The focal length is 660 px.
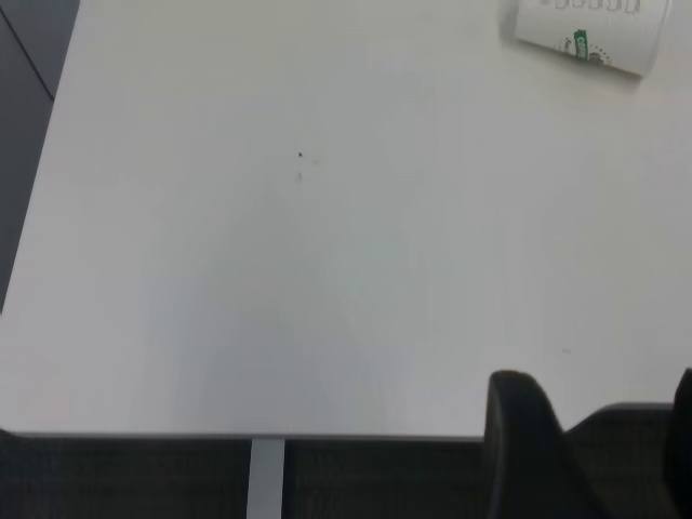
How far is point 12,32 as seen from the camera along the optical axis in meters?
0.98

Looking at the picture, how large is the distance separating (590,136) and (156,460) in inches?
37.16

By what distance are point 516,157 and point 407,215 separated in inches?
4.27

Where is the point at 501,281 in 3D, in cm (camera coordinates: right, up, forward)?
(11.3, -1.1, 50.8)

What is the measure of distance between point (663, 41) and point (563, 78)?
0.10 m

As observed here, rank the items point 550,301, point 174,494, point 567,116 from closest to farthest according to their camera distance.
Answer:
point 550,301 → point 567,116 → point 174,494

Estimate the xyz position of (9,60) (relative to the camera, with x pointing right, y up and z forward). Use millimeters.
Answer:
(-493, 298, 958)

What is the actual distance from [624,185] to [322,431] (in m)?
0.31

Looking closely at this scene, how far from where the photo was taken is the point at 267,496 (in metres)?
1.15

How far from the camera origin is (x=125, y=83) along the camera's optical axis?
0.59 meters

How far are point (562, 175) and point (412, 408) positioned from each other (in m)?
0.23

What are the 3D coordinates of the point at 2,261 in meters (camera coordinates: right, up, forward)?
(-0.469, 0.009, 0.895)

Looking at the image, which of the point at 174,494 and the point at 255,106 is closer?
the point at 255,106

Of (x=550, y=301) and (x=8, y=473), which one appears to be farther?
(x=8, y=473)

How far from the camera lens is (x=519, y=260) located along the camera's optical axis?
0.52 m

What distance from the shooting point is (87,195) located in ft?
1.78

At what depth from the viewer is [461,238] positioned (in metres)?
0.52

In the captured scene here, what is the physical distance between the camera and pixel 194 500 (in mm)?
1152

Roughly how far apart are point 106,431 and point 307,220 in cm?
21.4

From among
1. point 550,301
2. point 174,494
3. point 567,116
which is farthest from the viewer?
point 174,494

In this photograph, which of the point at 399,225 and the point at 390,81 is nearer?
the point at 399,225

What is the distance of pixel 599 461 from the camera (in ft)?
3.81

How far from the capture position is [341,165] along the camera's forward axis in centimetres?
55.3
